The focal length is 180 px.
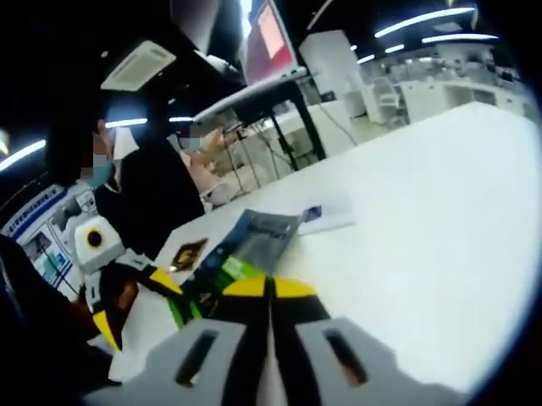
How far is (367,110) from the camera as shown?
9.413 feet

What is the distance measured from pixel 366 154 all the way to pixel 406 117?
9.947 feet

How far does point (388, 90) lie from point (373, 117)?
858 millimetres

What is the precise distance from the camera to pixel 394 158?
0.22 metres

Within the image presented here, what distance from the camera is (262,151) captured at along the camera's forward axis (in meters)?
1.61

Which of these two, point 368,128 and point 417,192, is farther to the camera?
point 368,128

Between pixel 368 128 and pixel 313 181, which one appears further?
pixel 368 128

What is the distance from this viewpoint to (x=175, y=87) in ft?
10.14

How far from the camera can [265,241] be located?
17.9 centimetres

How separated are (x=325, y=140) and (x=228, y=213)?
1640 mm

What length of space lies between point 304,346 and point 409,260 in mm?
107

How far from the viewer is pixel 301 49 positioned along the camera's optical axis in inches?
134.31

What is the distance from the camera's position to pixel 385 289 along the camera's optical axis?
0.301 feet

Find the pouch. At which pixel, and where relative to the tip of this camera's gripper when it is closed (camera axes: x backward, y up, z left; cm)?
(258, 233), offset (-6.6, 1.9, 2.4)

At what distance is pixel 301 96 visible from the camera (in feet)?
1.63

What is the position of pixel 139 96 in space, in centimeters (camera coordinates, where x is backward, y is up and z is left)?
(-235.7, 208.7, 262.1)

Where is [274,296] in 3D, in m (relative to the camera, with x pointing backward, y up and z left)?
(-0.088, -0.053, -0.002)

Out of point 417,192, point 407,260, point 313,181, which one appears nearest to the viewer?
point 407,260
